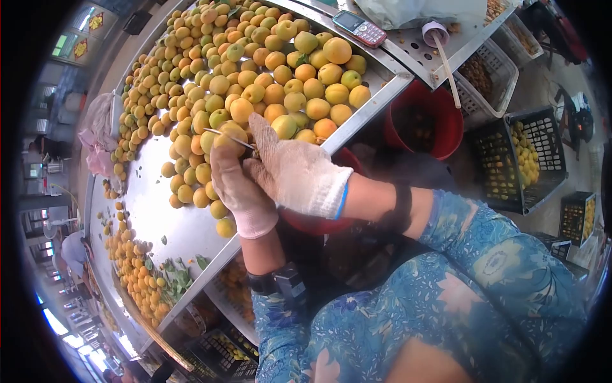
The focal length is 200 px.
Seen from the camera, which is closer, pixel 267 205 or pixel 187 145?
pixel 267 205

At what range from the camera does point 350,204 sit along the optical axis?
214 mm

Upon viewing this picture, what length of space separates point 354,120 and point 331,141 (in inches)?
2.09

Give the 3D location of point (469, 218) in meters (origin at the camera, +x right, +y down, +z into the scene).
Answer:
(0.189, 0.038, 0.195)

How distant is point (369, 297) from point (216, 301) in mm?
627

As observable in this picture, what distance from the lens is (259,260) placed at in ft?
0.805

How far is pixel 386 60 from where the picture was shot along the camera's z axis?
0.290 metres

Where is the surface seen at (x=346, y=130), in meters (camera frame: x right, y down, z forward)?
(0.044, -0.093, 0.305)

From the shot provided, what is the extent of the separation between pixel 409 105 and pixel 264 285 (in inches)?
28.61

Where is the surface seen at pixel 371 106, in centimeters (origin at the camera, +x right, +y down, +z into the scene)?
(8.6, -13.6, 29.8)

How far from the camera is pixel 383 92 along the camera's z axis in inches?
11.54

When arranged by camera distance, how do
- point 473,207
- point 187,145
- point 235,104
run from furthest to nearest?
point 187,145
point 235,104
point 473,207

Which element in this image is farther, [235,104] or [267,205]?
[235,104]

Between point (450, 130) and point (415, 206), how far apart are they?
475mm

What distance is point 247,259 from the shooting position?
25.0 cm

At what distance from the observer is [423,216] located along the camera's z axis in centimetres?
21.0

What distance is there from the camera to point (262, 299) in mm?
250

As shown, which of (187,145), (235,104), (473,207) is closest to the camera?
(473,207)

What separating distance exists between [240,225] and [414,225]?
215 millimetres

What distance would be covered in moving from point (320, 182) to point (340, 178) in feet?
0.076

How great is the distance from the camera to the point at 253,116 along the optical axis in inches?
9.28

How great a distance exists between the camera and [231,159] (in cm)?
21.4
